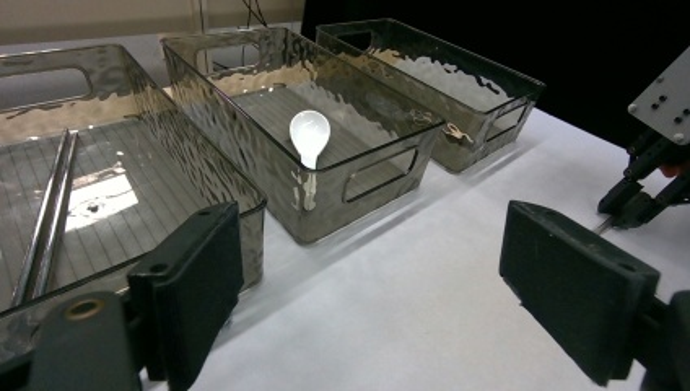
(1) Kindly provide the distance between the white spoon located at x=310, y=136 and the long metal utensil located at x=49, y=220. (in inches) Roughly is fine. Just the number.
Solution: 9
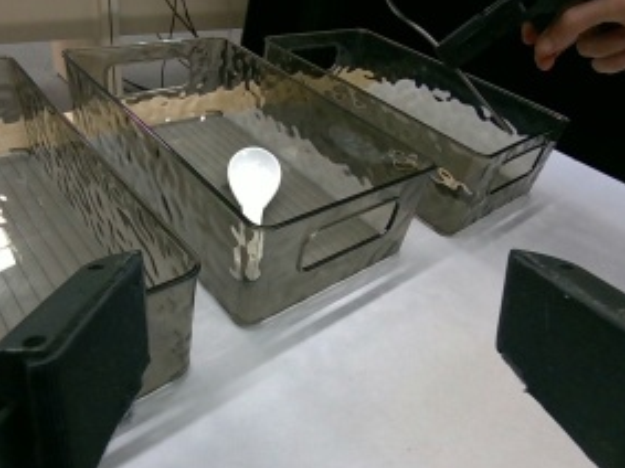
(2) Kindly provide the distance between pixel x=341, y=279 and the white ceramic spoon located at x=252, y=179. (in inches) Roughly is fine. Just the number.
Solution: 4
